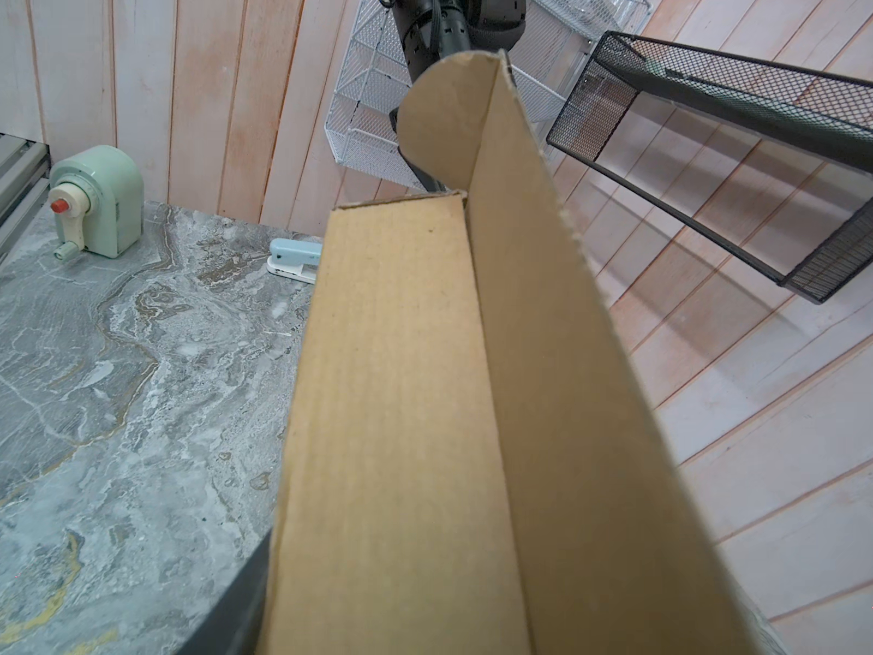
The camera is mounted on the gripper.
**how much further does the gripper need to advance to be level with the pale green dispenser**
29.4 cm.

**Report fingertip-to-cardboard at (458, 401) range.**
I'd put it at 4.1 cm.

**Which side of the fingers is the pale green dispenser on, and how far over?**
My estimate is 28.2 cm left.

**vertical gripper-frame offset to the pale green dispenser?**
Jog 4.6 cm up.

